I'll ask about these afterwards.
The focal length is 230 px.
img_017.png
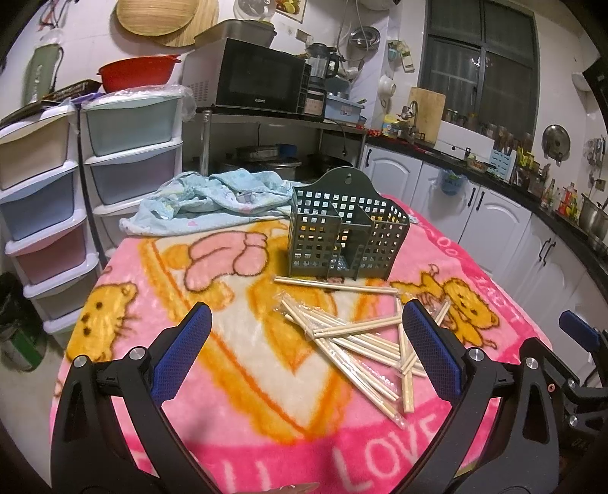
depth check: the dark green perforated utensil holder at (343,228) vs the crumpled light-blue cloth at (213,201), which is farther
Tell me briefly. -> It's the crumpled light-blue cloth.
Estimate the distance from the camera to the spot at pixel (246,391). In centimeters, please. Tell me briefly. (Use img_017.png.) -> Around 19.1 centimetres.
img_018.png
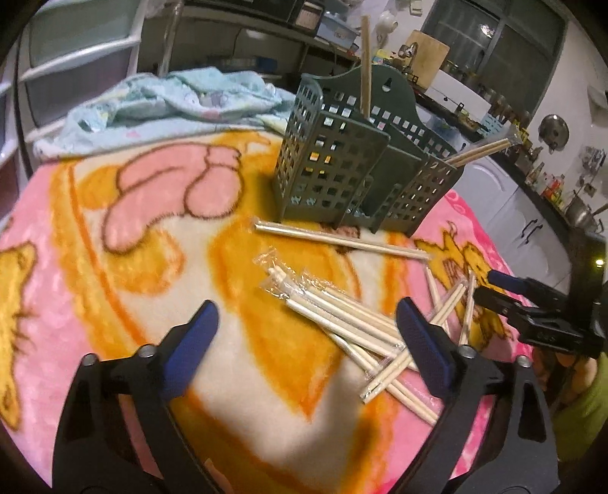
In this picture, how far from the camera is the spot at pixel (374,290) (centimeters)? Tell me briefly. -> Estimated at 19.4 centimetres.
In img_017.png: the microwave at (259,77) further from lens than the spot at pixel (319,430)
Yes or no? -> Yes
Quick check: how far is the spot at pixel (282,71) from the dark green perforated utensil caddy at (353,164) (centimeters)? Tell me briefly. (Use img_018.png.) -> I get 145.3 centimetres.
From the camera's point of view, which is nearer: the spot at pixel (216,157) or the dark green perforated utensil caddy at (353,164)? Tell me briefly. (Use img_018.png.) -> The dark green perforated utensil caddy at (353,164) is nearer.
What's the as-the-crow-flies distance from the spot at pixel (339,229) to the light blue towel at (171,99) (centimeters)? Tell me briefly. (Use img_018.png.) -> Roughly 30.0 centimetres in a straight line.
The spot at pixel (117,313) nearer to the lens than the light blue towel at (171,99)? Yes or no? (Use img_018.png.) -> Yes
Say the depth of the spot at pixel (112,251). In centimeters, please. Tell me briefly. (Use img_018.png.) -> It's about 13.2 centimetres away.
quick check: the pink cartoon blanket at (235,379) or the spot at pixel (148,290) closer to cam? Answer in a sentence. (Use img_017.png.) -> It looks like the pink cartoon blanket at (235,379) is nearer.
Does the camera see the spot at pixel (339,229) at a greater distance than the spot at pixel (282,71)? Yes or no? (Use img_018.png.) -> No
